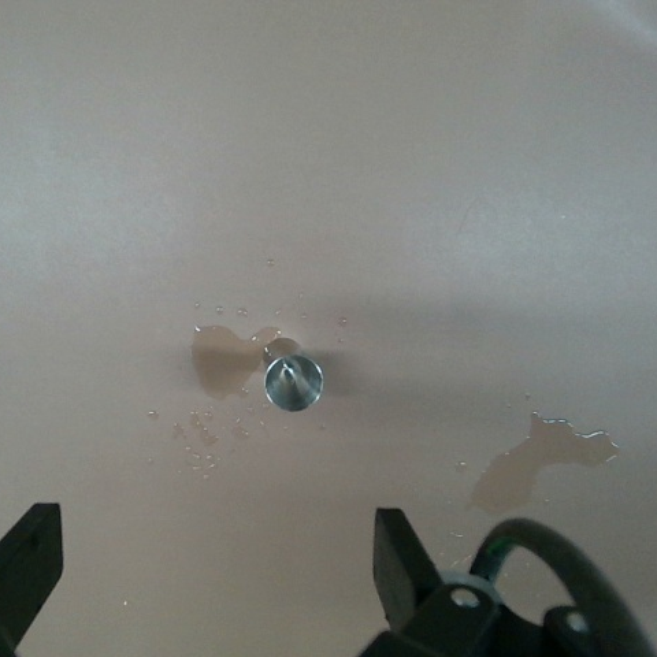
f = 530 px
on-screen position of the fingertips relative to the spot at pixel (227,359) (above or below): Below.
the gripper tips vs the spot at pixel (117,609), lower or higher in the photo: Higher.
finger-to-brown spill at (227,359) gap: 384 mm.
